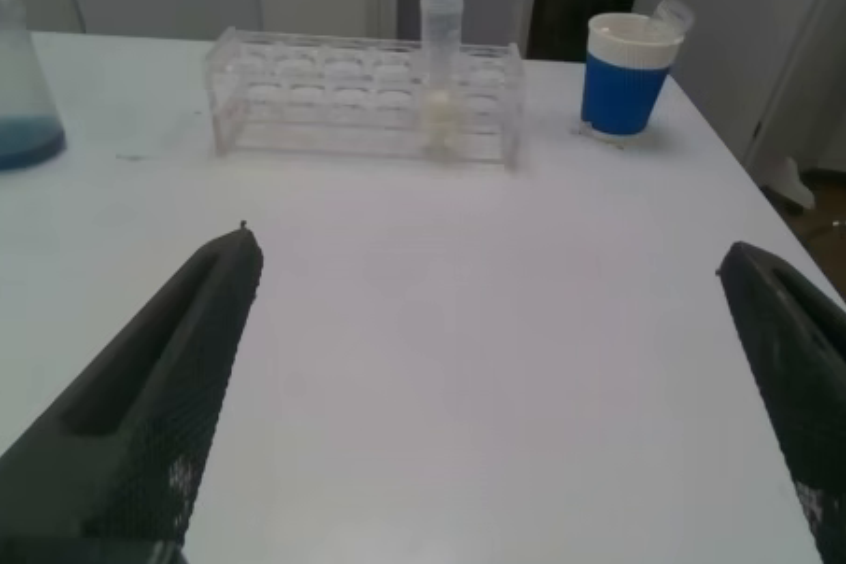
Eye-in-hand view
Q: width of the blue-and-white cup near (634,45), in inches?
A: About 2.5 in across.
